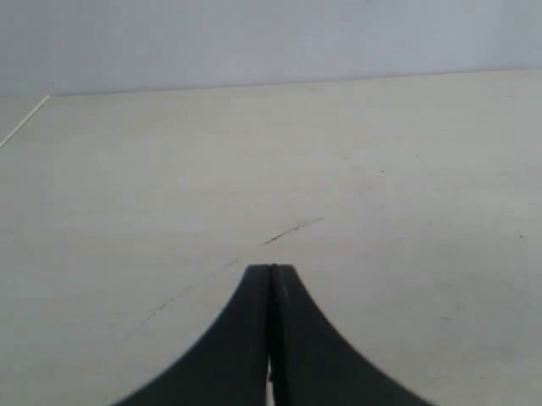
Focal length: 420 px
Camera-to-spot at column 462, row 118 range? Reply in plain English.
54.6 centimeters.
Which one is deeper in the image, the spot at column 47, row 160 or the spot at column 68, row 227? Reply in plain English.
The spot at column 47, row 160, by depth.
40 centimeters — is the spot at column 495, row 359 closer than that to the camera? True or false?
true
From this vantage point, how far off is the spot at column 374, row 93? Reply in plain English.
I'd say 62.5 centimeters.
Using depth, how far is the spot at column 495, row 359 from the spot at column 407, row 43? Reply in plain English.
Just about 49.5 centimeters.
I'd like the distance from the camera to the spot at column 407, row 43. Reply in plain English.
Somewhere near 64.2 centimeters.
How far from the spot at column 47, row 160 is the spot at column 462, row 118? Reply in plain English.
Straight line: 53.1 centimeters.
